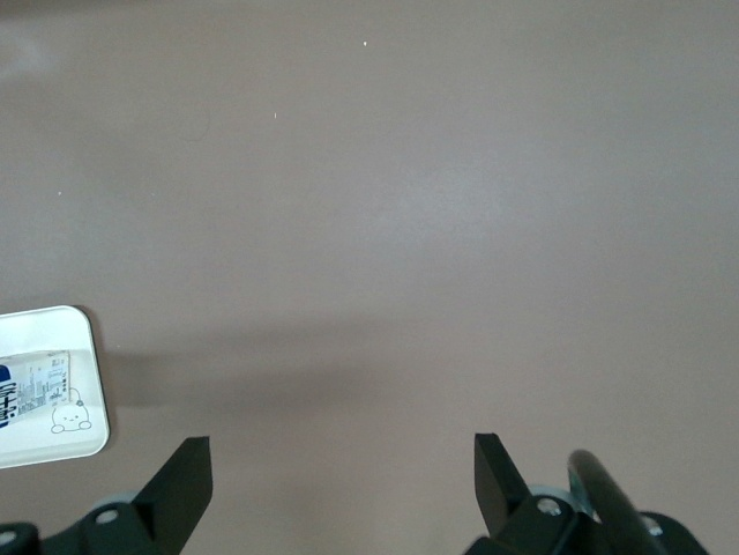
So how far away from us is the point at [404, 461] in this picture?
63.9 cm

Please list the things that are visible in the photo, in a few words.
Gripper fingers, white tray, printed packet, plain surface

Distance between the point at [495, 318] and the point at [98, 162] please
59.9 cm

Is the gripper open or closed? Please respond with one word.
Open

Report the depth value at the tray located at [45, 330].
63.4 cm

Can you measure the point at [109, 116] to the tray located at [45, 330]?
31.7 cm

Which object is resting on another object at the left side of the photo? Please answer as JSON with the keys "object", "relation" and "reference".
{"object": "printed packet", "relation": "on", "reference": "white tray"}

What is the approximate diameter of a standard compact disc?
A standard compact disc is 12 centimetres in diameter.

